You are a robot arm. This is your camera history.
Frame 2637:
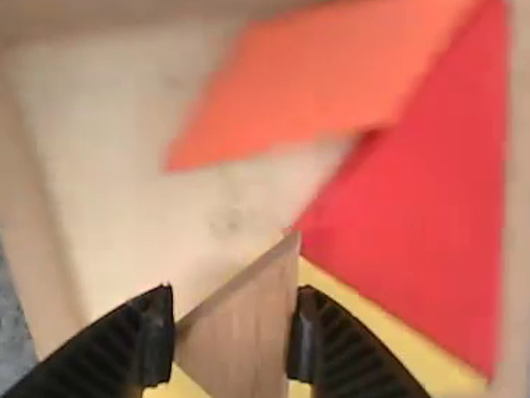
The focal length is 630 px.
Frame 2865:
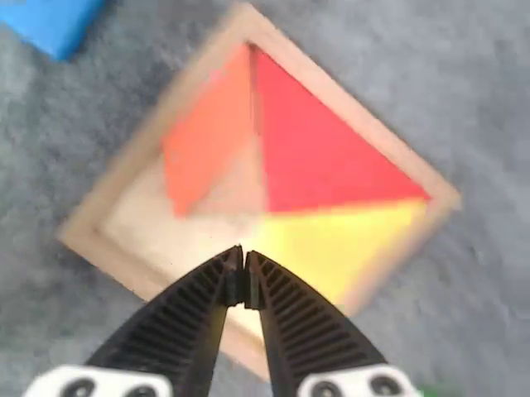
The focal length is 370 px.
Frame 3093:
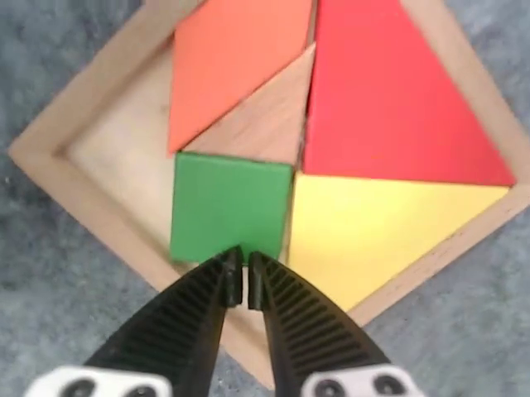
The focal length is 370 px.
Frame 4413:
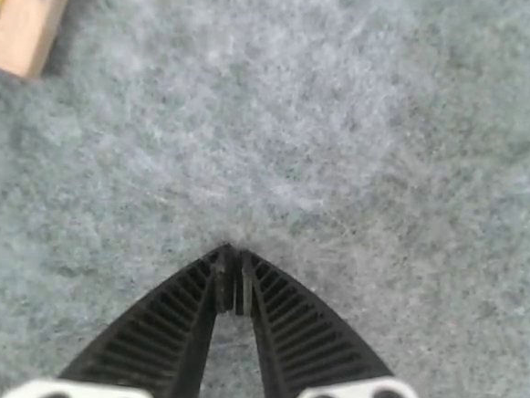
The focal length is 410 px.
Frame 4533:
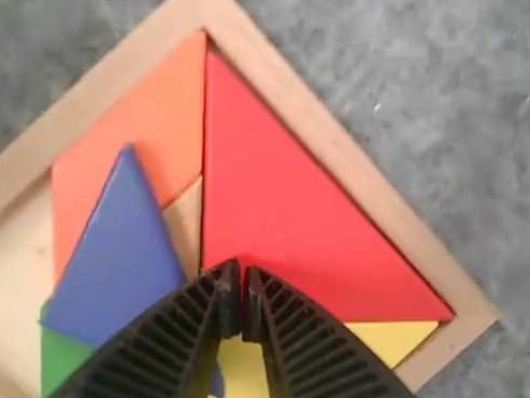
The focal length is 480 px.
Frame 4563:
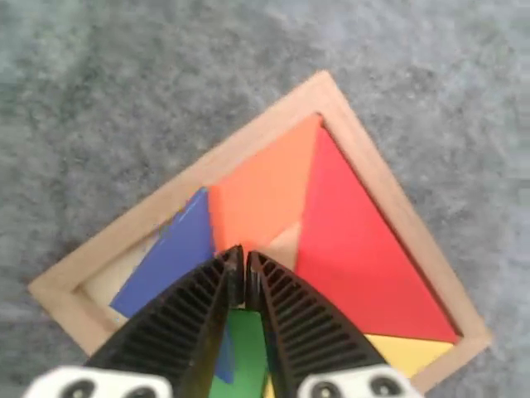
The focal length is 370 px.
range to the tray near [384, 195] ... 0.131m
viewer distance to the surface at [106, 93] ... 0.123m
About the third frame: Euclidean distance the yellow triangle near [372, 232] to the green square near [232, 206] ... 0.046m
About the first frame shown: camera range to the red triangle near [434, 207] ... 0.145m
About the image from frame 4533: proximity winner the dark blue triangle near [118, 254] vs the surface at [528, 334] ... the dark blue triangle near [118, 254]
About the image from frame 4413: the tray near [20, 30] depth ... 0.093m
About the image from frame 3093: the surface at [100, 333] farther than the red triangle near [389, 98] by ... 0.028m
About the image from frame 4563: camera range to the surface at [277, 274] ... 0.112m
